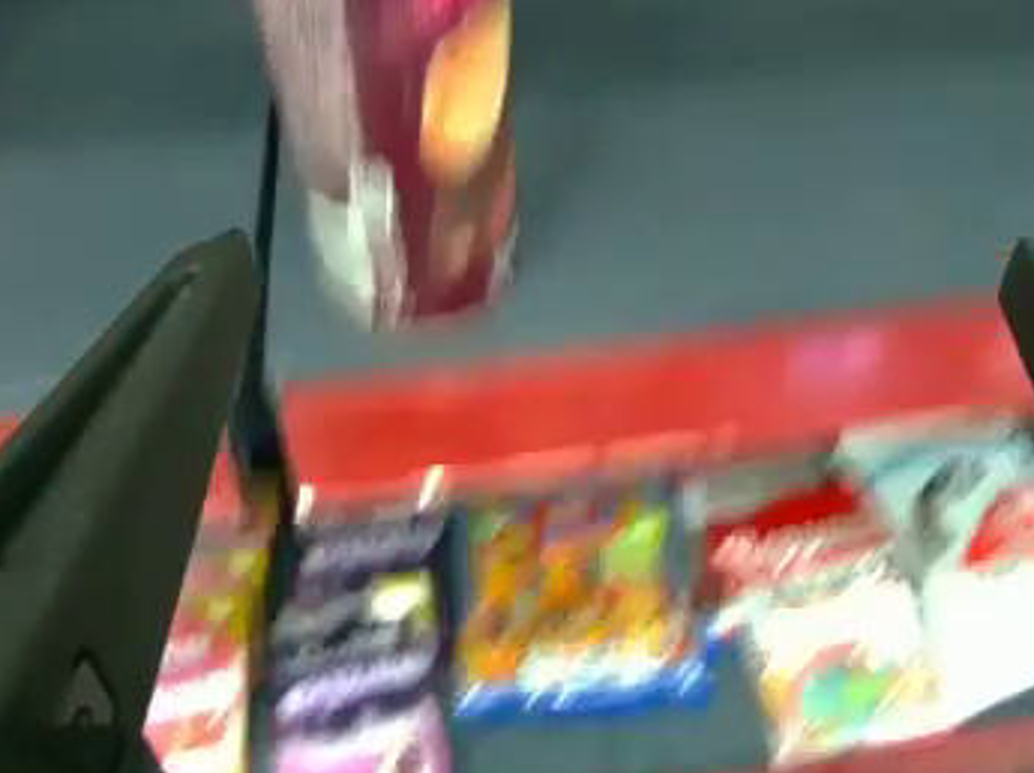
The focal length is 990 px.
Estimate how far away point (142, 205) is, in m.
0.367
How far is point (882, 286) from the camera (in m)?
0.329
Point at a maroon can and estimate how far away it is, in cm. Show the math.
Position in the image: (397, 28)
Edges: (264, 43), (509, 33)
Size in the image = sqrt((509 - 264)^2 + (43 - 33)^2) = 245 px
Actual size ≈ 6.4 cm
Distance from the camera = focal length * actual size / size in the image = 990 * 6.4 / 245 = 25.9 cm
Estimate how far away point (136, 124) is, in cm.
40.2
